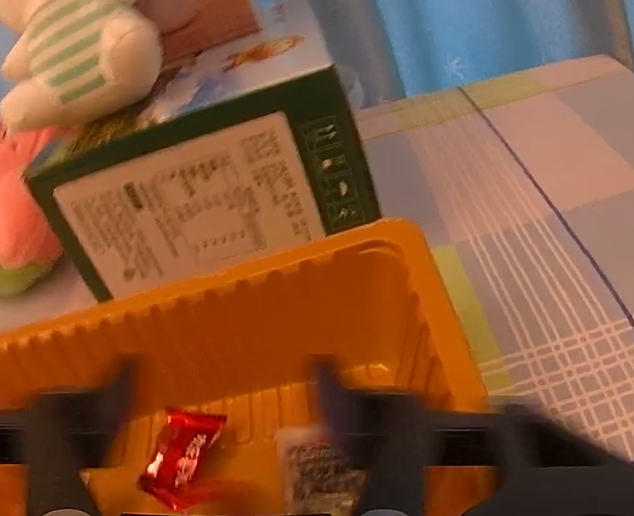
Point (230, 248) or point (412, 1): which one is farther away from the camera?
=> point (412, 1)
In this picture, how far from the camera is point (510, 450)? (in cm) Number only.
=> 7.6
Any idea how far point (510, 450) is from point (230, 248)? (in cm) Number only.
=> 27.4
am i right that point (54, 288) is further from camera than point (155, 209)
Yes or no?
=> Yes.
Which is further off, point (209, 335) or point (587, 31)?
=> point (587, 31)
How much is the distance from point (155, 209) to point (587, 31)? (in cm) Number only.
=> 46.7
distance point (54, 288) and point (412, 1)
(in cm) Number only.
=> 48.1
